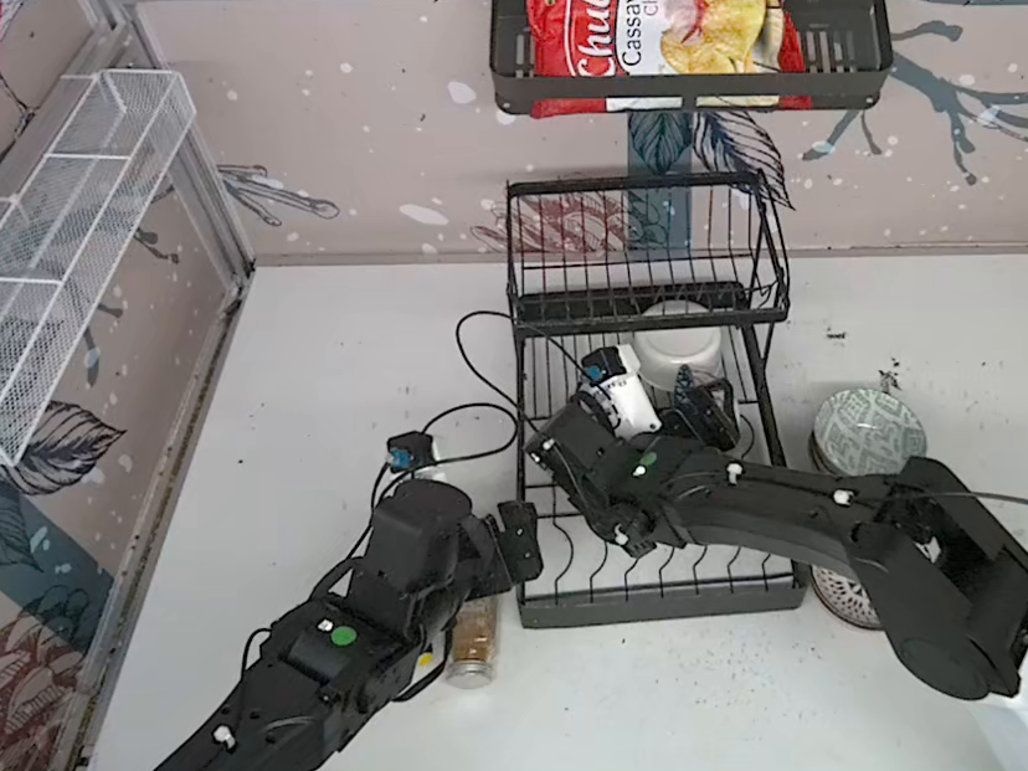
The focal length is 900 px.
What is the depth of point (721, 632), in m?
0.896
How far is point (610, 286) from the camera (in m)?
1.145
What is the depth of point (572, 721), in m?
0.848
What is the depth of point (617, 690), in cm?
86.0
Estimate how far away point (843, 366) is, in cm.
111.9
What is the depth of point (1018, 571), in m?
0.575
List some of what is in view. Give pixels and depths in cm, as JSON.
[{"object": "red cassava chips bag", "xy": [601, 5], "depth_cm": 89.3}]
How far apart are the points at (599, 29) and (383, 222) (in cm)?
48.4
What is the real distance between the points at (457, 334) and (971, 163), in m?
0.756
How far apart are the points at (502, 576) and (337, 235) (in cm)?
67.9
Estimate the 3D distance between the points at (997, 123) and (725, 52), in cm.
43.9
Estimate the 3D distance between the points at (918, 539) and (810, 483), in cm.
7.9
